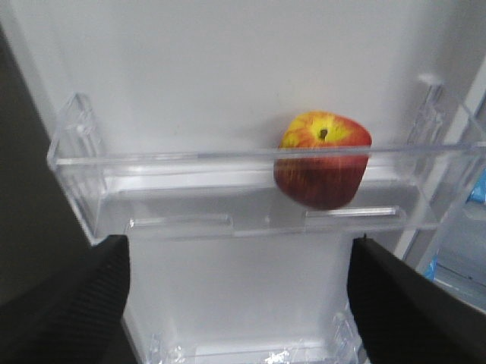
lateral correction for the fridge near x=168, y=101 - Left by 56 mm.
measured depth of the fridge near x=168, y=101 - 298 mm.
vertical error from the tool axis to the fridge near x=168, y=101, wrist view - Up by 15 mm.
